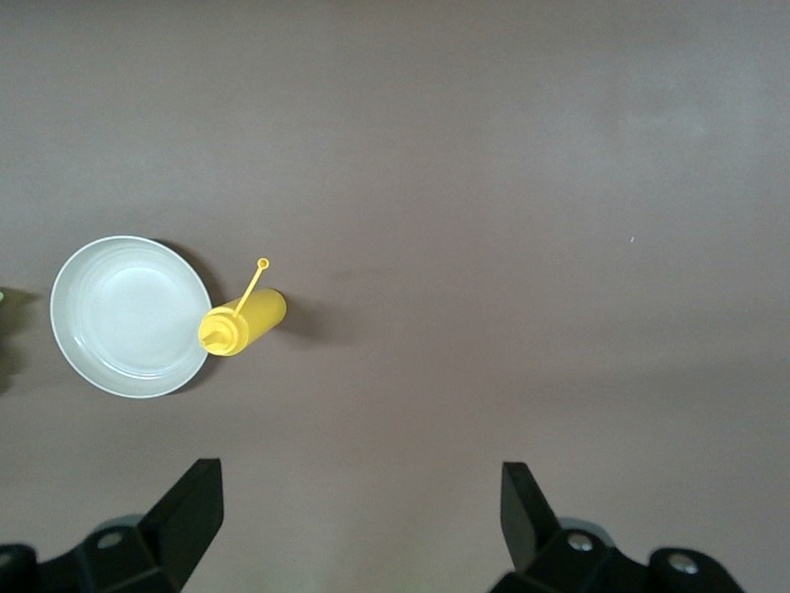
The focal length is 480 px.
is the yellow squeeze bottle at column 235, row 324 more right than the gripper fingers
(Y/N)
N
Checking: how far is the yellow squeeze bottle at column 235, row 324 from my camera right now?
17.1 in
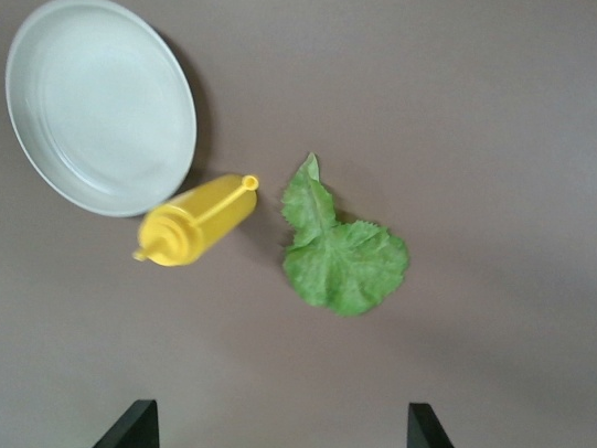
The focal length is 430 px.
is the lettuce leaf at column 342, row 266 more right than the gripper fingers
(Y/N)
Y
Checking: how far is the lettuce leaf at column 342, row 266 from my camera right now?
16.8 in
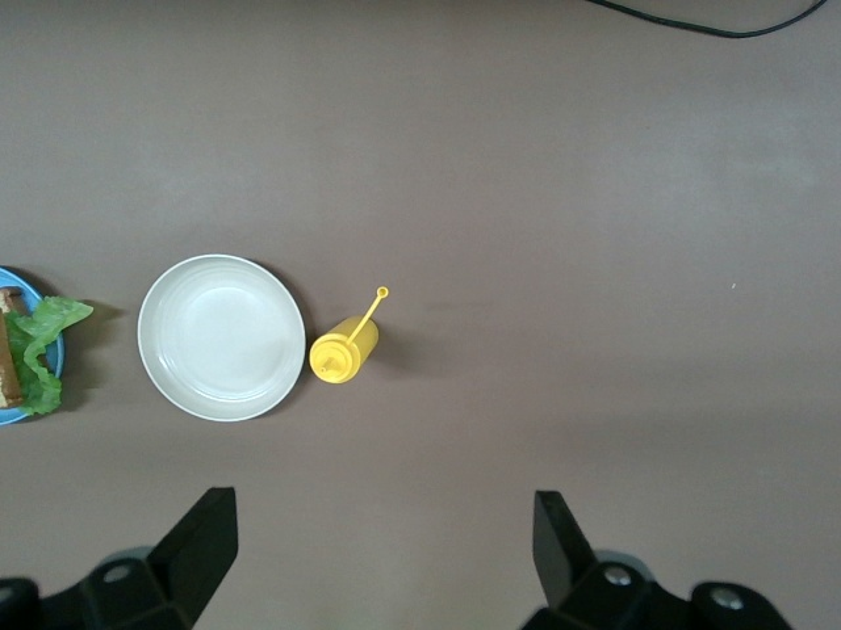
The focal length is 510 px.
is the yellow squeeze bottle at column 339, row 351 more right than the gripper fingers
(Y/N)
N
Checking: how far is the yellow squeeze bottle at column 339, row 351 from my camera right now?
18.0 in
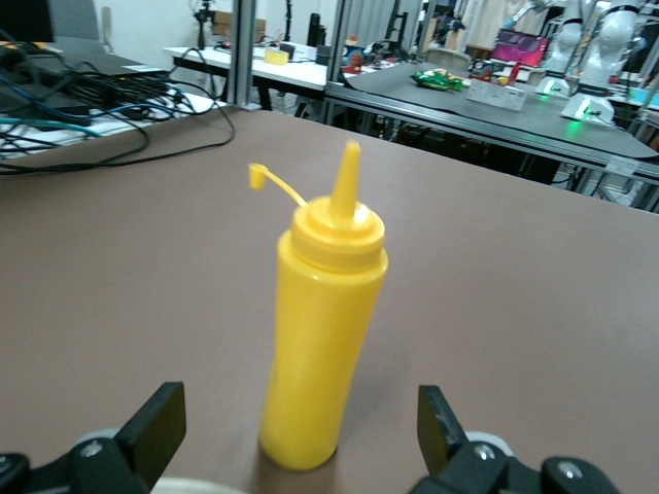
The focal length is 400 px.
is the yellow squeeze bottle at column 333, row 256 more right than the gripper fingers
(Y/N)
Y
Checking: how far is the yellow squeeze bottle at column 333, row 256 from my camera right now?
6.0 in
